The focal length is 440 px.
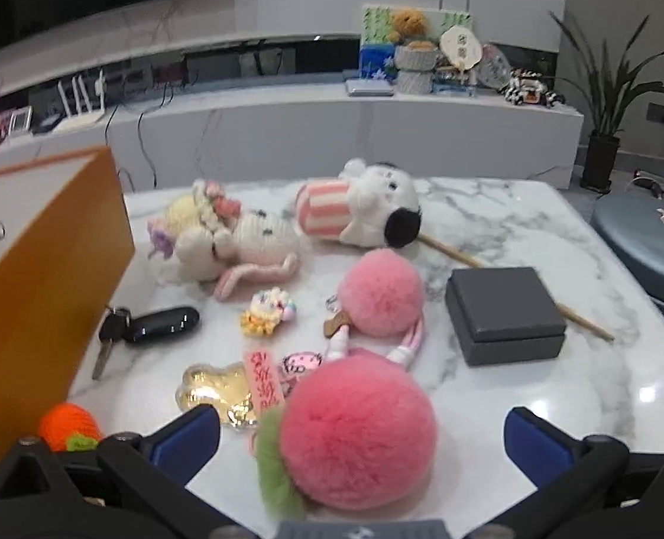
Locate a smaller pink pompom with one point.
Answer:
(383, 291)

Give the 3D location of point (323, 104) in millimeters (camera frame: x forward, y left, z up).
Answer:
(1313, 30, 506)

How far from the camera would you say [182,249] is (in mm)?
340

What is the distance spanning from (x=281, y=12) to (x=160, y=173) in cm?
70.8

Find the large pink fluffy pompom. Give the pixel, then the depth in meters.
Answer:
[359,448], 0.186 meters

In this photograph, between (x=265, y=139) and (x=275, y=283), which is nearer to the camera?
(x=275, y=283)

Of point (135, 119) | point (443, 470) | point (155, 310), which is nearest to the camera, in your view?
point (443, 470)

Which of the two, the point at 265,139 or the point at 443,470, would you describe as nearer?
the point at 443,470

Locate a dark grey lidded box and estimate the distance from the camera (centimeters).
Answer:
(503, 305), 29.0 centimeters

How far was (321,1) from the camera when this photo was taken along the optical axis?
4.502ft

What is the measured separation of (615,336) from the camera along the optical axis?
0.994 feet

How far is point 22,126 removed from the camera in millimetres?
1610

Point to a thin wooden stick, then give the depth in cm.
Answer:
(590, 325), 30.9 cm

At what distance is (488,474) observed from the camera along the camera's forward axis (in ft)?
0.712

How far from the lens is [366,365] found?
0.211 meters

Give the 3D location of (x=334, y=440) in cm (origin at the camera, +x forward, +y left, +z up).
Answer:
(18.8, -0.1, -7.5)

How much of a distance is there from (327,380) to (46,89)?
203.2 cm

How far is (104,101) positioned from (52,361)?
165.0cm

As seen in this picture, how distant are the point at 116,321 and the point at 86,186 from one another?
113 mm

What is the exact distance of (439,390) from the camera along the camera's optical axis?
27.7cm

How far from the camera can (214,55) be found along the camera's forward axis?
1546 millimetres
